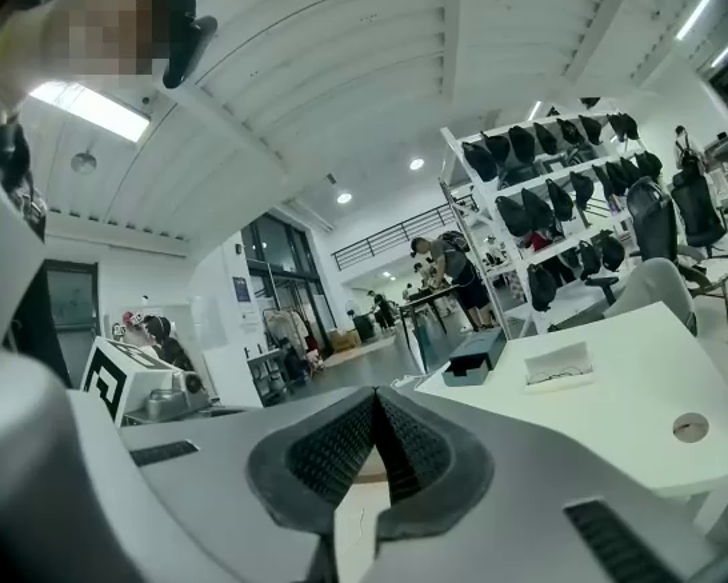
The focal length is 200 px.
Depth of the surface at (363, 214) from the viewer? Answer: Approx. 5.77 metres
So is the surface at (454, 156) further from the camera than 3 metres, would you say? (Y/N) Answer: N
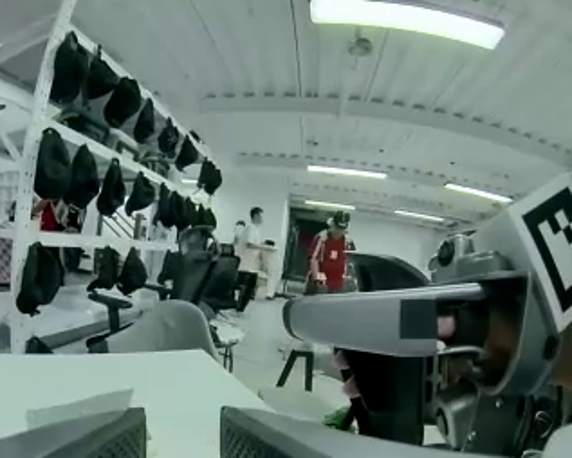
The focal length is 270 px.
Depth of the surface at (311, 98) from the viewer? Answer: Approx. 3.18 metres
So is the surface at (15, 130) further from the camera than 0.3 metres, would you say? (Y/N) Answer: Y
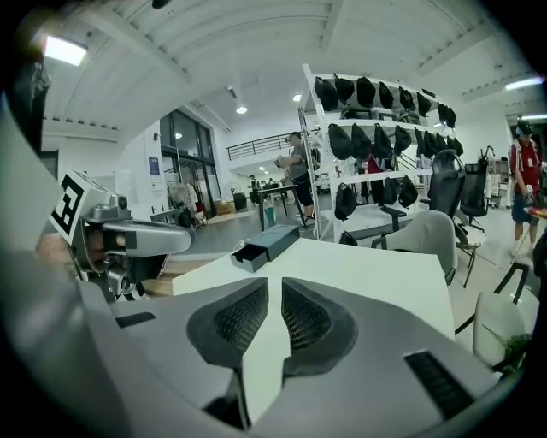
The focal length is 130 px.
Depth of the surface at (281, 97) from the viewer? Answer: Approx. 4.62 metres
So is the surface at (352, 291) further from the camera than 0.54 metres, would you say? (Y/N) Answer: N
